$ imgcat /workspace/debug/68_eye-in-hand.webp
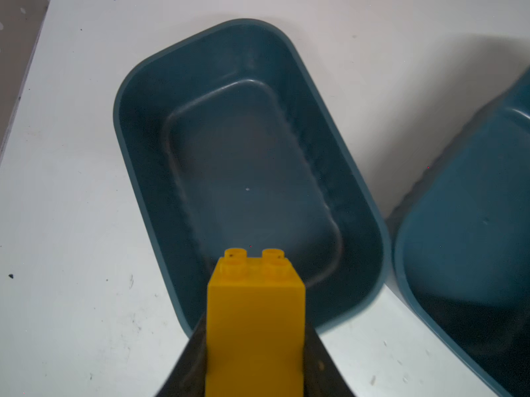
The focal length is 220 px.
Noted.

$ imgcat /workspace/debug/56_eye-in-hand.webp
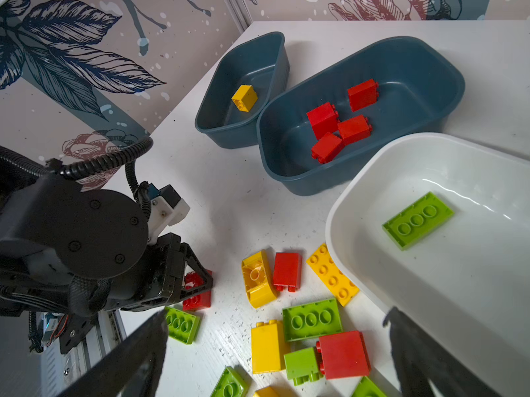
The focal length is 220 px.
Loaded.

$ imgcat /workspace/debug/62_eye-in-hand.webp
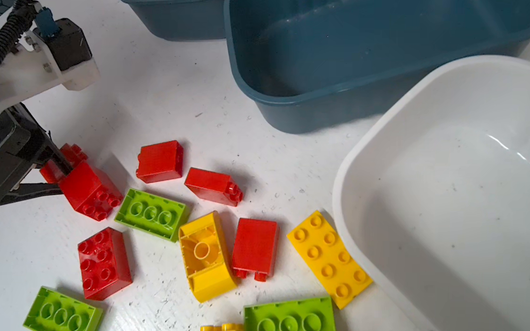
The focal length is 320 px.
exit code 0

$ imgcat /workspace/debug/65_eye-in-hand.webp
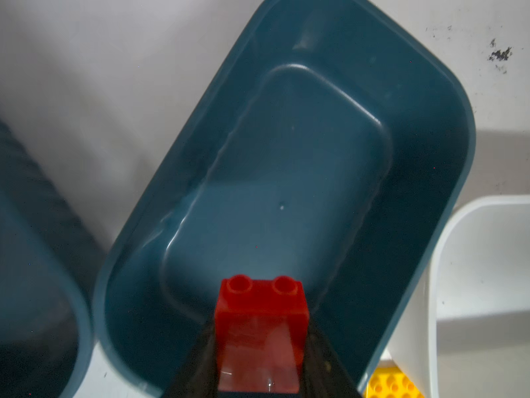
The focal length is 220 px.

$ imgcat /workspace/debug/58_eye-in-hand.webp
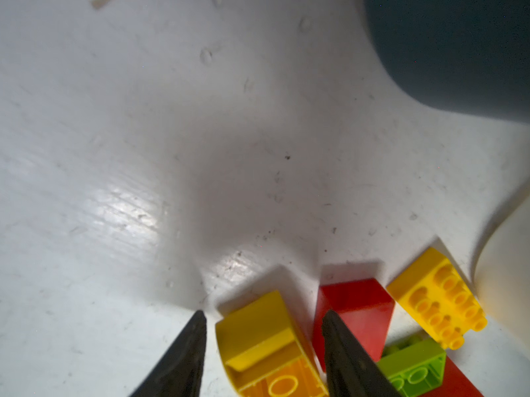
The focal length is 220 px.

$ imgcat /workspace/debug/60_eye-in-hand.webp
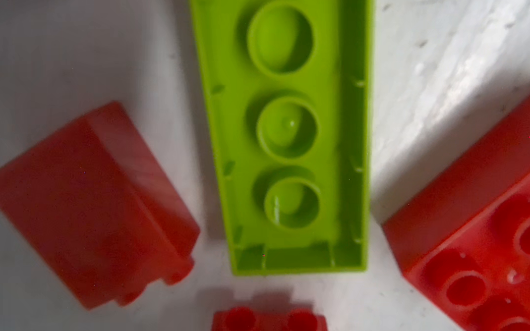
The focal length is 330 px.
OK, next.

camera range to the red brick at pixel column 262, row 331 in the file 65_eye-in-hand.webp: 8 cm
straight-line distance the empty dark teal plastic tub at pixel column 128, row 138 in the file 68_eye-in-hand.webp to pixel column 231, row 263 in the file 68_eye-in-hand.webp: 16 cm
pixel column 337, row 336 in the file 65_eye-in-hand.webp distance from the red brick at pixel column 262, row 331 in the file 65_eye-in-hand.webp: 12 cm
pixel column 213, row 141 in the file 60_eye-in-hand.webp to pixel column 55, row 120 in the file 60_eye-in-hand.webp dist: 5 cm
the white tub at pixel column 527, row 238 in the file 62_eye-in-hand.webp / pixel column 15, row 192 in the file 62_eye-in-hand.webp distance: 39 cm
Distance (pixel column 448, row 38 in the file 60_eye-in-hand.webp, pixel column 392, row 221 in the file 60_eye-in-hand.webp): 4 cm
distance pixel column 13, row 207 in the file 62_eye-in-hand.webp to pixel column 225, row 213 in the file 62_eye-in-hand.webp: 24 cm
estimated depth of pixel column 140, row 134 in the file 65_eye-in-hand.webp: 17 cm
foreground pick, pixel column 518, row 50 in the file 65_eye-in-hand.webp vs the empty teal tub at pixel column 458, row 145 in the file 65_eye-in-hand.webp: the empty teal tub at pixel column 458, row 145 in the file 65_eye-in-hand.webp
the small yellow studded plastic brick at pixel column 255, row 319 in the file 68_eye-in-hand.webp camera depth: 7 cm
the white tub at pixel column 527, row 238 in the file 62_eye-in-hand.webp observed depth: 21 cm
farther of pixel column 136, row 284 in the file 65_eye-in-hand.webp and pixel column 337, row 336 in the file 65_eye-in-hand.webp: pixel column 337, row 336 in the file 65_eye-in-hand.webp
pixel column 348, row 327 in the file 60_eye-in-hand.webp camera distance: 10 cm
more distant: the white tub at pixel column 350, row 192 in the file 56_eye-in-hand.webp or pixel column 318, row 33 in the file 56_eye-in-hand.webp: pixel column 318, row 33 in the file 56_eye-in-hand.webp
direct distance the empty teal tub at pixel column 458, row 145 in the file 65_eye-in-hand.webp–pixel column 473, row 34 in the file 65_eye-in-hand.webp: 16 cm
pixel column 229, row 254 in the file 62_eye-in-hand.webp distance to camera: 25 cm
